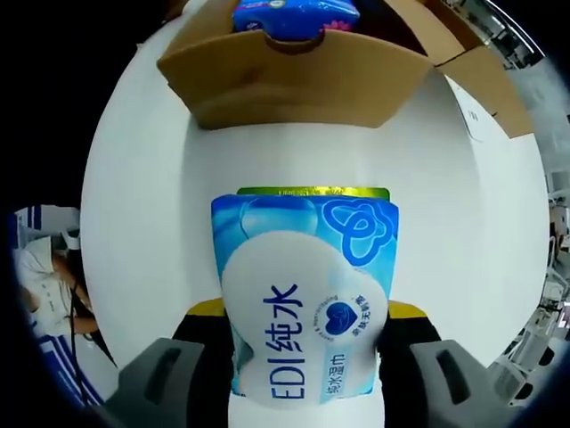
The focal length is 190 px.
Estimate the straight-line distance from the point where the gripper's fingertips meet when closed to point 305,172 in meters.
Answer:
0.092

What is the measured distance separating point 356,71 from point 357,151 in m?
0.072

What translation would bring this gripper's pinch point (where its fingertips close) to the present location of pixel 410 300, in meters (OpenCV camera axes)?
(0.092, 0.020, 0.010)

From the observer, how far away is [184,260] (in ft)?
0.449

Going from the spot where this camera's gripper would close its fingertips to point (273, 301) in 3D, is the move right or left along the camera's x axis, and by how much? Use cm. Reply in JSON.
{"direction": "left", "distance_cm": 2.1}

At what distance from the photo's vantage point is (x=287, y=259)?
0.068 m

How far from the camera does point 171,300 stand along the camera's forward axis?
0.135m

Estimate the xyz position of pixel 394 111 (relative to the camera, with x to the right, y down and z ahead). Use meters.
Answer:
(0.073, -0.081, 0.112)

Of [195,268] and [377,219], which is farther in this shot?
[195,268]

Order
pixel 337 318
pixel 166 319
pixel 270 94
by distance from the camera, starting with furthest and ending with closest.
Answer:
1. pixel 166 319
2. pixel 270 94
3. pixel 337 318

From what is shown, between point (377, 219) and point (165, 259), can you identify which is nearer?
point (377, 219)

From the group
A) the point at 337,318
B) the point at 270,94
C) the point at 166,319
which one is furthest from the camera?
the point at 166,319

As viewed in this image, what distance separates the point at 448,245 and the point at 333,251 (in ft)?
0.507

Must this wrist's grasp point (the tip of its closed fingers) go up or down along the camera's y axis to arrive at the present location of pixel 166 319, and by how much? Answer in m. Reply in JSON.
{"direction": "down", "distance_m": 0.046}

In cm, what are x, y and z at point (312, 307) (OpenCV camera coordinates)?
(0.6, 3.5, 6.7)

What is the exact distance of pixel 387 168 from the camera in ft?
0.469

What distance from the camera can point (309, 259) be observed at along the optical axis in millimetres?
68

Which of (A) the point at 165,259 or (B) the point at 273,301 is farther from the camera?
(A) the point at 165,259

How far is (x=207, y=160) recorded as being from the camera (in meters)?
0.141

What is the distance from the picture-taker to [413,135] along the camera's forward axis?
14.5 cm

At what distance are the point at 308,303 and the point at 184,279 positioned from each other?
0.125m

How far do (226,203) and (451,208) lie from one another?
0.196 m

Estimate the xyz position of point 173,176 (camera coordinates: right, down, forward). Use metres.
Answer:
(-0.113, -0.038, 0.140)

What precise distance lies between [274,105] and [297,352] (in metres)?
0.149

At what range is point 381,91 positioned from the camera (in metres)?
0.092

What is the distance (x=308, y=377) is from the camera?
0.065 m

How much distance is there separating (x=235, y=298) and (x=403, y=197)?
0.146m
